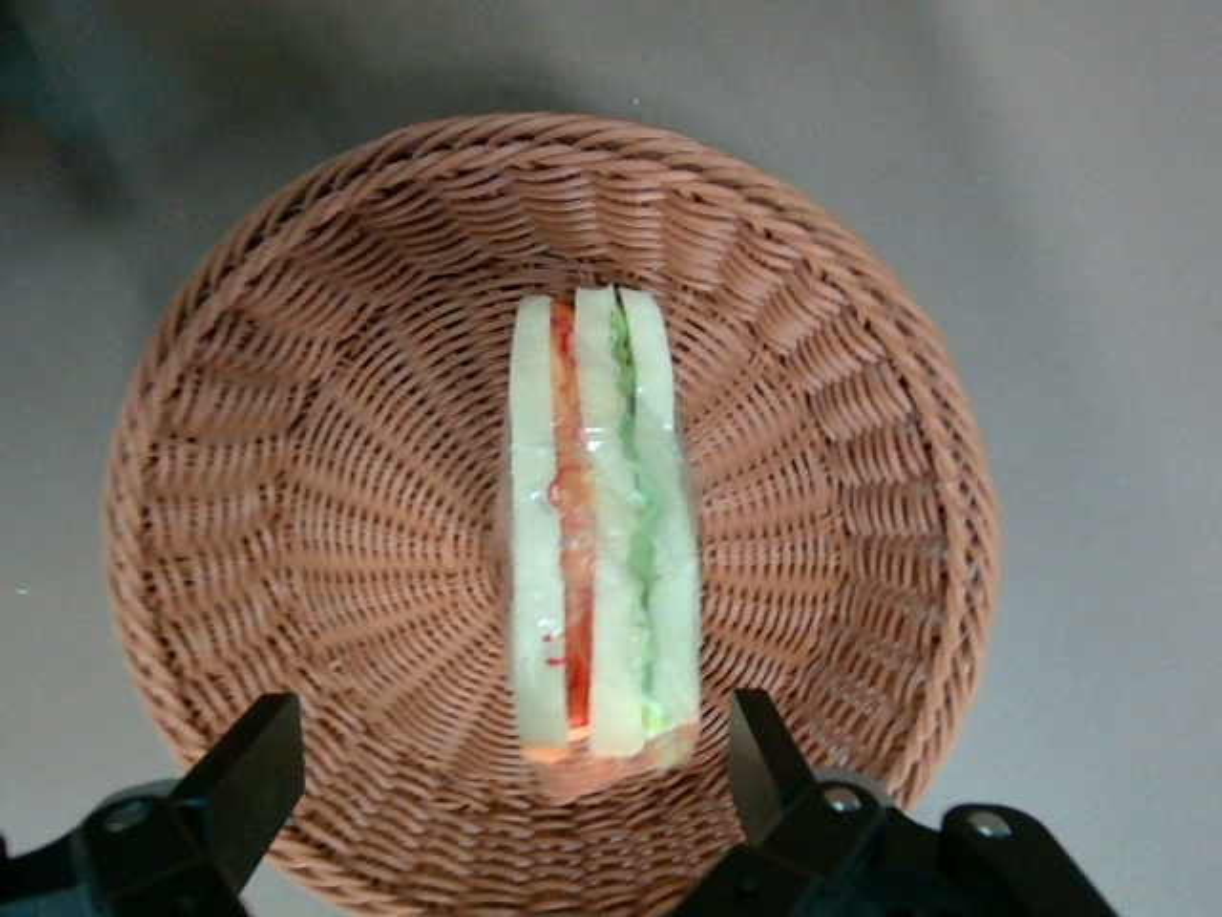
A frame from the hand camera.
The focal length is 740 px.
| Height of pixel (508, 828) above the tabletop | 2 centimetres |
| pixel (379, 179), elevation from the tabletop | 5 centimetres |
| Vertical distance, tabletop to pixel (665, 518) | 9 centimetres |
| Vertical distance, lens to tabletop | 28 centimetres |
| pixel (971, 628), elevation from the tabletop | 6 centimetres |
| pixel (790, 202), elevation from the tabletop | 5 centimetres |
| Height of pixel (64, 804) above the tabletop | 0 centimetres |
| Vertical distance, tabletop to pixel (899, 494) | 4 centimetres |
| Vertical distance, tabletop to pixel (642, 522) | 10 centimetres |
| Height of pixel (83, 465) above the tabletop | 0 centimetres |
